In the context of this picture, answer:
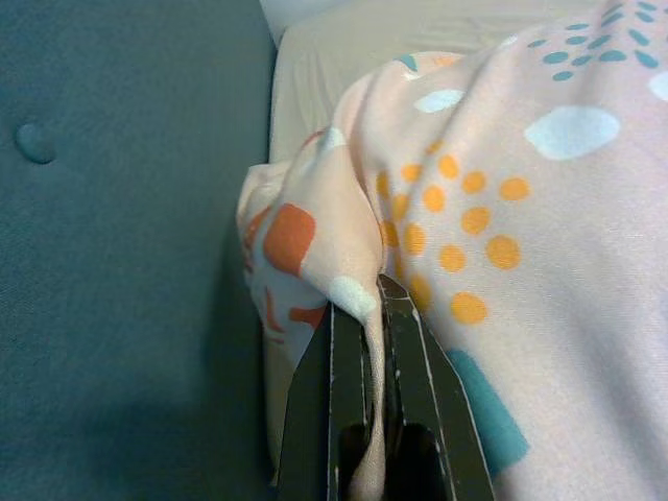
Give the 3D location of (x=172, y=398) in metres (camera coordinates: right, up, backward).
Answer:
(-0.112, -0.101, -0.289)

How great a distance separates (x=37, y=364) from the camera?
0.20m

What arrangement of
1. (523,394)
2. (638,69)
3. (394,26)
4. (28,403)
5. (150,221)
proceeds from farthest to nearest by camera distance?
(394,26), (150,221), (28,403), (638,69), (523,394)

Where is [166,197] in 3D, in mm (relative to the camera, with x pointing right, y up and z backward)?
(-129, 40, -322)

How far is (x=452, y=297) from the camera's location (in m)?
0.09

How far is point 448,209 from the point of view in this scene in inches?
4.11

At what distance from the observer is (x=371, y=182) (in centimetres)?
11.9

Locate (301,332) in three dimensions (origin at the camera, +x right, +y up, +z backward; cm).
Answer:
(-0.9, -2.0, -10.2)

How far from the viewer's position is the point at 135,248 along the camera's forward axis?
0.914 feet

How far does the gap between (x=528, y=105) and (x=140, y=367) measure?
25.7 centimetres

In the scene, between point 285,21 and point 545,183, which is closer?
point 545,183

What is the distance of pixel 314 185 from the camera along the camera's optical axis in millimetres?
111

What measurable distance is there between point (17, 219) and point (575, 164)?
23.6cm

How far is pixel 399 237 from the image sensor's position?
105 mm

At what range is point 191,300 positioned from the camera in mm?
331

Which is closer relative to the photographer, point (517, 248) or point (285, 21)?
point (517, 248)

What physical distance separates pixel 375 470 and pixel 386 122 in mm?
100

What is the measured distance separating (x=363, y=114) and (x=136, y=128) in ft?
0.74

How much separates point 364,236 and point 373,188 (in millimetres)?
26

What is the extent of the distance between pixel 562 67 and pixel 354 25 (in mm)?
839

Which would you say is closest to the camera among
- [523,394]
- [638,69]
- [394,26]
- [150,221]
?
[523,394]

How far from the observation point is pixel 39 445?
0.20 m

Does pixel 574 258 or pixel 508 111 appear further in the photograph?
pixel 508 111
